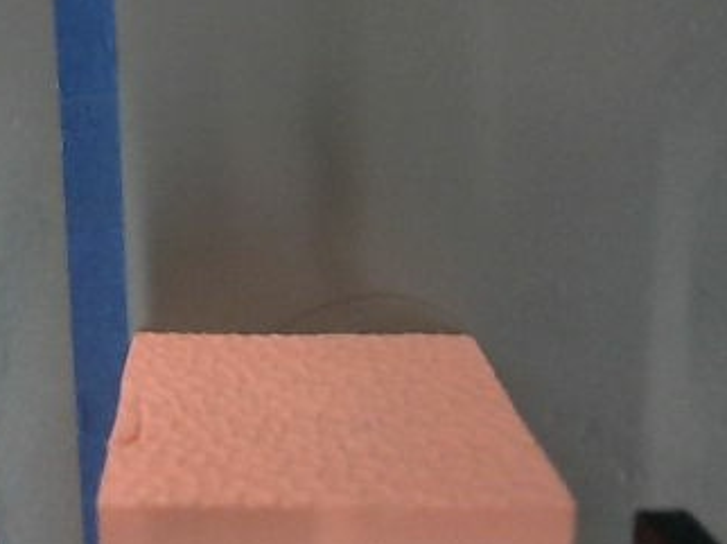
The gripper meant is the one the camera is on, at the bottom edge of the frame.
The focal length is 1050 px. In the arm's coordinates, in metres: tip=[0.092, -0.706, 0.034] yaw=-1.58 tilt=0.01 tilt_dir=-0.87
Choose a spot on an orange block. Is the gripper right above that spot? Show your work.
Orange block: pixel (323, 520)
Where the gripper would land: (306, 541)
Error right in the picture ≈ 0.000 m
Error up in the picture ≈ 0.018 m
Picture right, in the arm's axes = (cos(yaw), sin(yaw)) = (cos(-1.58), sin(-1.58)) = (-0.009, -1.000)
Picture up, in the arm's axes = (-sin(yaw), cos(yaw)) = (1.000, -0.009)
Move = error right × picture right + error up × picture up = 0.000 × (-0.009, -1.000) + 0.018 × (1.000, -0.009) = (0.018, 0.000) m
Goal = tip + move = (0.092, -0.706) + (0.018, 0.000) = (0.110, -0.706) m
Length of the move = √(0.018² + 0.000²) = 0.018 m
Lined up (within 0.02 m)? 0.018 < 0.02, so yes
